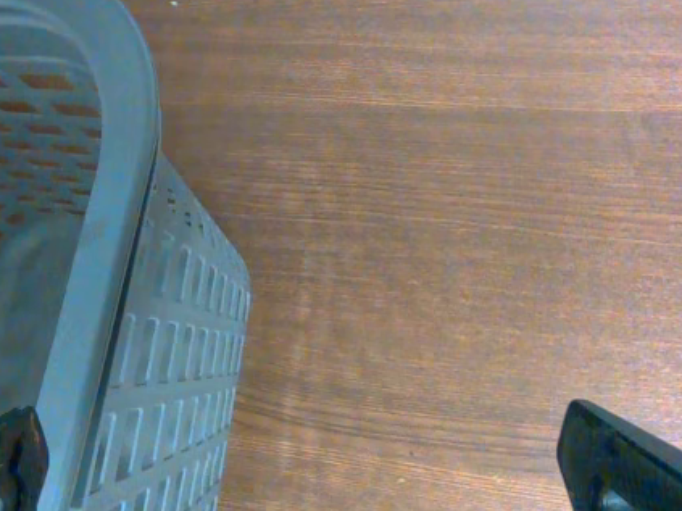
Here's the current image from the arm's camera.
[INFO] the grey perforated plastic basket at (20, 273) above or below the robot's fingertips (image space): above
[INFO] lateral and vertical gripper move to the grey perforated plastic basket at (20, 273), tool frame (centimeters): 24.1 left / 14.0 down
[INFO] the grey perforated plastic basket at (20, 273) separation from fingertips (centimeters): 41.9
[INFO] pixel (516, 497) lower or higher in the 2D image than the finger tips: lower
